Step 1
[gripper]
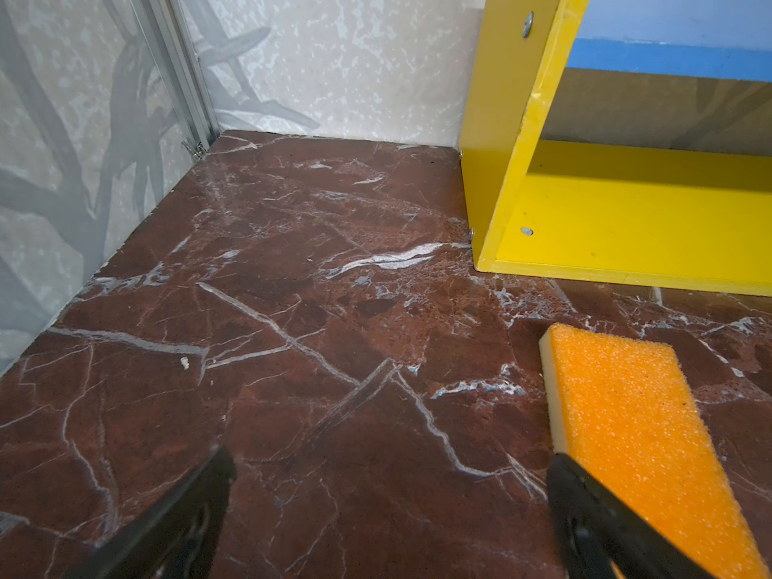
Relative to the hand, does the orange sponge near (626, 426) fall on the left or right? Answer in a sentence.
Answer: To line up with the orange sponge near (626, 426), the gripper must shift right.
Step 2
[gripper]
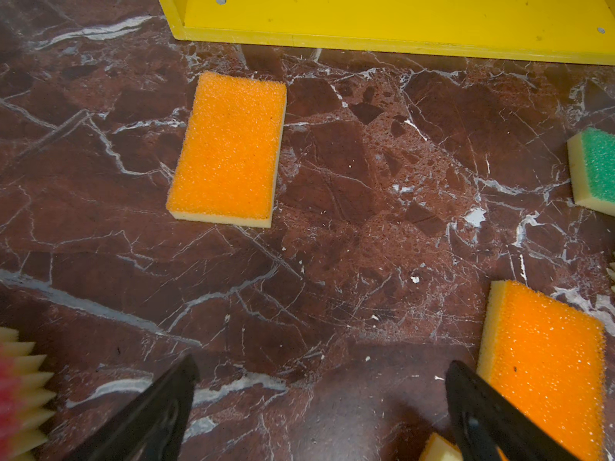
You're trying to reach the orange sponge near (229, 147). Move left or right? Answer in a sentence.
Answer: For alignment with the orange sponge near (229, 147), the direction of travel is left.
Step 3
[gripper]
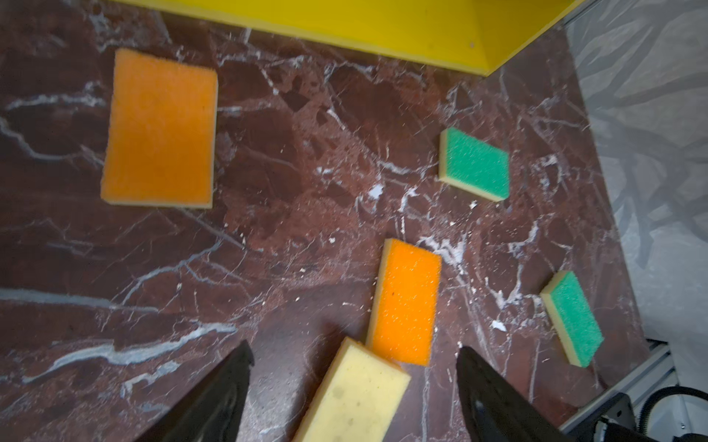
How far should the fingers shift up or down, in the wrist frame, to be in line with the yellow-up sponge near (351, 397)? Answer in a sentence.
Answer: In gripper coordinates, the vertical delta from the gripper's pointing axis to the yellow-up sponge near (351, 397) is 13.3cm down.
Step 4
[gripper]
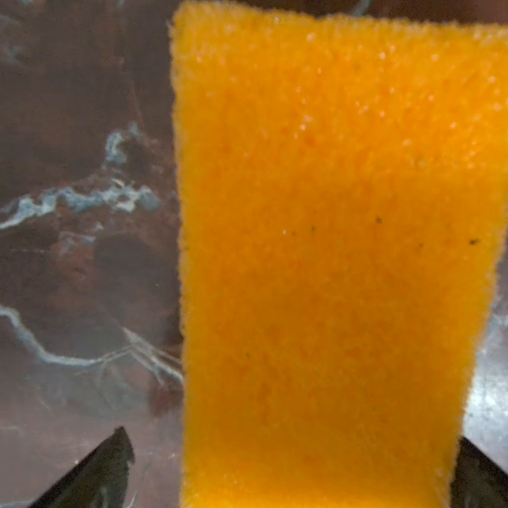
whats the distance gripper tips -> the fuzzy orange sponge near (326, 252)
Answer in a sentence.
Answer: Measured at the fingertips, my distance to the fuzzy orange sponge near (326, 252) is 5.9cm.
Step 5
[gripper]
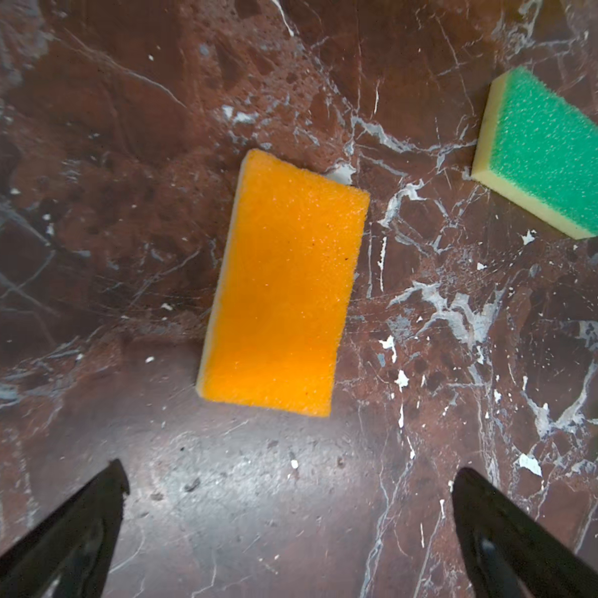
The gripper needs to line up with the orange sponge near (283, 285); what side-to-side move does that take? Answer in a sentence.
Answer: The left/right displacement of the orange sponge near (283, 285) relative to the tool tip is 0.1cm to the left.
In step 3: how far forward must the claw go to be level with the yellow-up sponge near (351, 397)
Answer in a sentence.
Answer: Ignoring sideways offset, the yellow-up sponge near (351, 397) is ahead of the fingertips along the gripper's pointing direction by 6.2cm.
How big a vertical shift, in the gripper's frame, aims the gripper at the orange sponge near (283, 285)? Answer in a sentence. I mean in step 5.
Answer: Seen from the wrist camera, the orange sponge near (283, 285) sits off the gripper axis vertically, at 1.5cm up.
